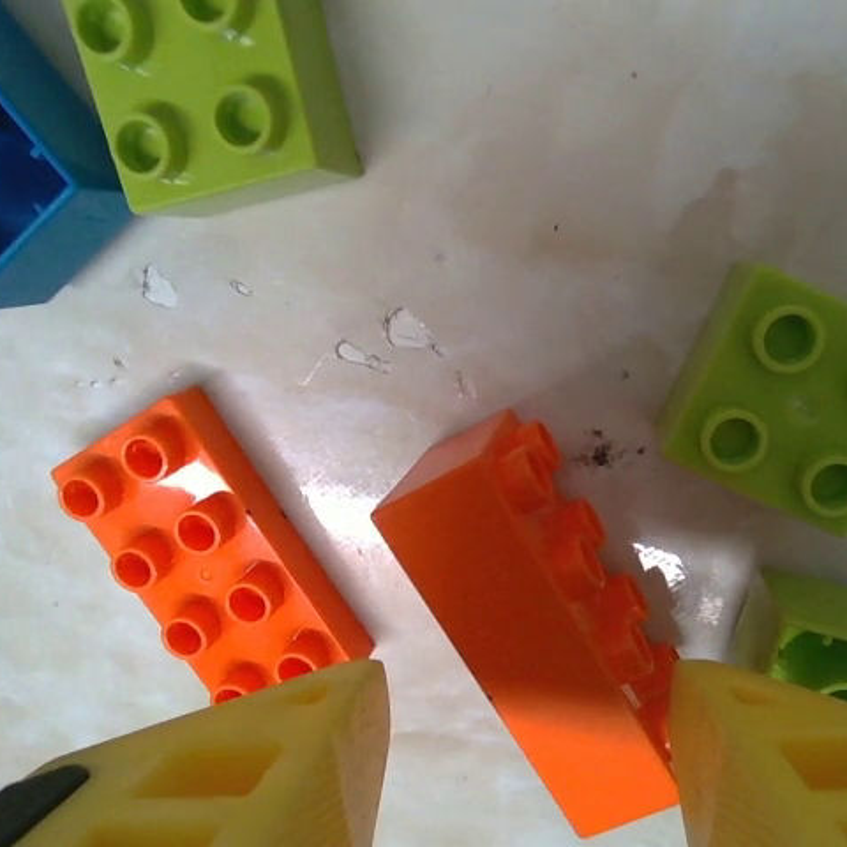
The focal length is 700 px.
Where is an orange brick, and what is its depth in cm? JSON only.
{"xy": [498, 554], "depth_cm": 9.9}
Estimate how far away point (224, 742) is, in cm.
7.0
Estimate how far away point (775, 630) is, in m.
0.109
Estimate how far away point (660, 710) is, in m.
0.112
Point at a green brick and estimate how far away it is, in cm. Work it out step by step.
Pixel: (800, 396)
Endpoints: (756, 497), (846, 304)
Size in pixels = sqrt((846 - 756)**2 + (497 - 304)**2) = 213 px
Actual size ~ 3.0 cm
Depth = focal length * actual size / size in pixels = 700 * 3.0 / 213 = 9.9 cm
